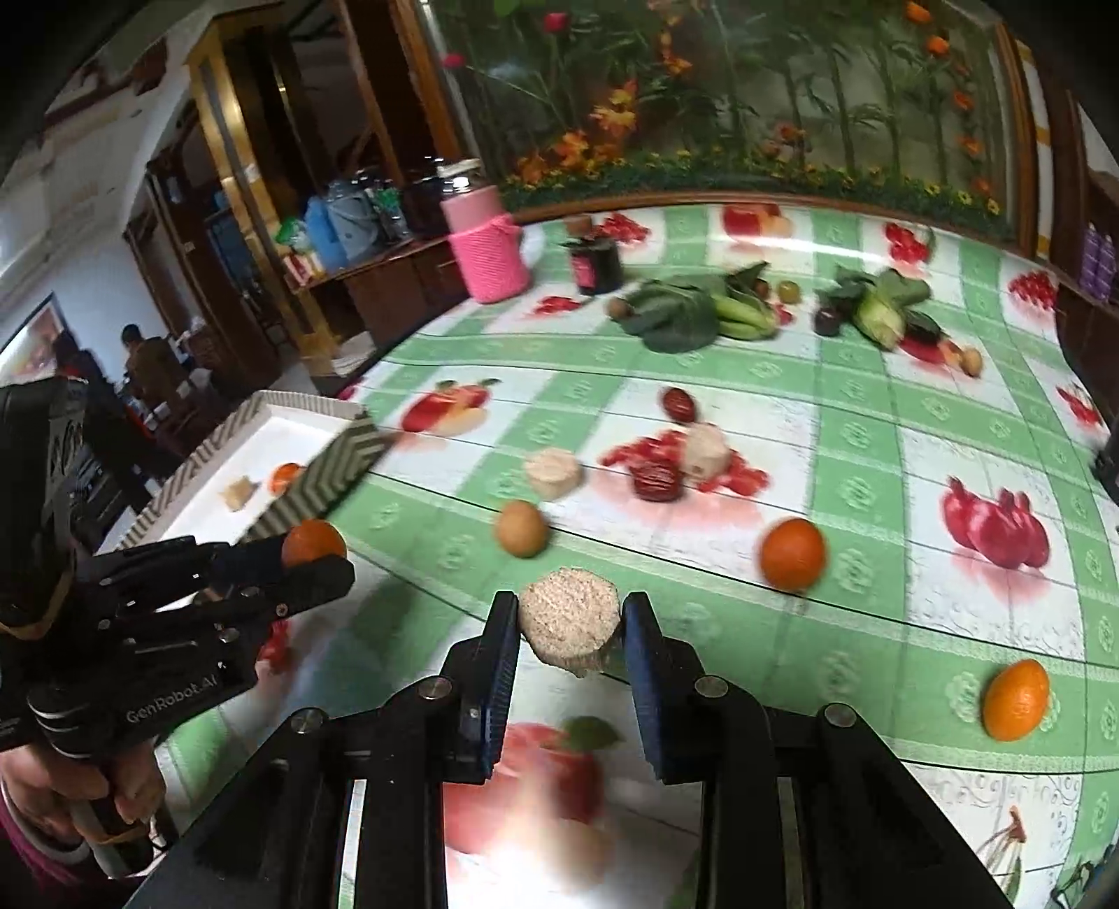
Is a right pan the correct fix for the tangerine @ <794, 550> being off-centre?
yes
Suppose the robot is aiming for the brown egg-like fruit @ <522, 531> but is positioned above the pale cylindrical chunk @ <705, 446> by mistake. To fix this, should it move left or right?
left
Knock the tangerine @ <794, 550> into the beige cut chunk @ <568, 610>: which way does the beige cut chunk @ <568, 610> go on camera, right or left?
left
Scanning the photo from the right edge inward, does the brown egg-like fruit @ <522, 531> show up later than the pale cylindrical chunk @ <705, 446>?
yes
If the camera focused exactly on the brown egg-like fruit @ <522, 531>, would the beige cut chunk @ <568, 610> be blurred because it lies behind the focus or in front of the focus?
in front of the focus
